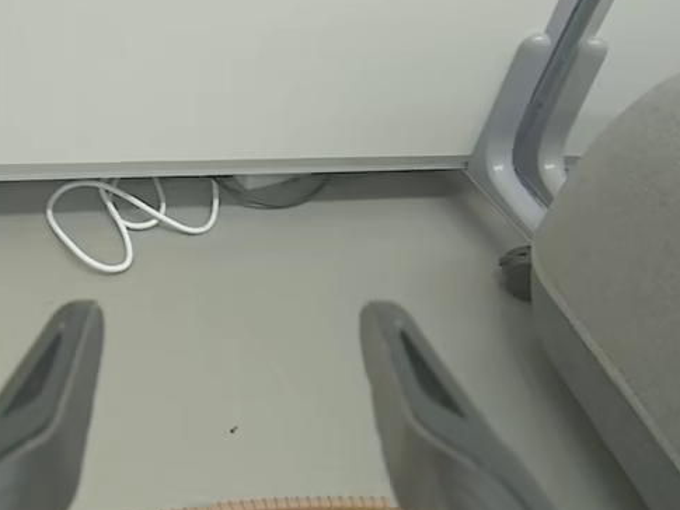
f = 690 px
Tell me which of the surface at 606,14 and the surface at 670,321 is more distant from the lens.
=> the surface at 606,14
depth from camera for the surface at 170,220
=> 76.4 centimeters
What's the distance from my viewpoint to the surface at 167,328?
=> 65.3 centimeters
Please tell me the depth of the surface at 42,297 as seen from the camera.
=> 63.9 centimeters
